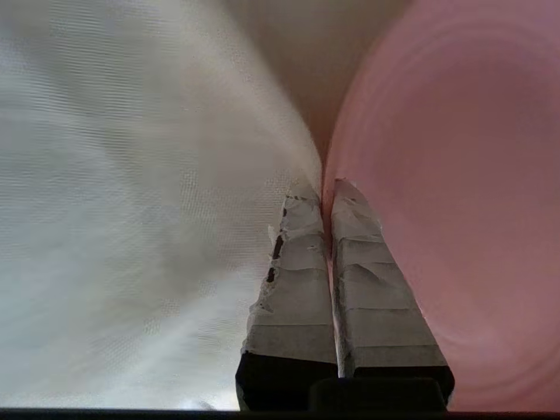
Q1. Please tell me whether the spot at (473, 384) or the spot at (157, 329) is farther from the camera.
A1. spot at (473, 384)

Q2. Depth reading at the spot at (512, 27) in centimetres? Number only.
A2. 16

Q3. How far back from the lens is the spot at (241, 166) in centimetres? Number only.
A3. 12

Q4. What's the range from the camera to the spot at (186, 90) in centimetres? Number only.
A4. 11

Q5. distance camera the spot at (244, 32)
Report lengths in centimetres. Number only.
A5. 11

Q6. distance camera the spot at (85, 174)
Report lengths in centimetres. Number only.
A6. 11

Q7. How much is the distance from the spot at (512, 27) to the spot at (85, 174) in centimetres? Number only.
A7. 18

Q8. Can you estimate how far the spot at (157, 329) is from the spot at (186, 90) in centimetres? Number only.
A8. 8

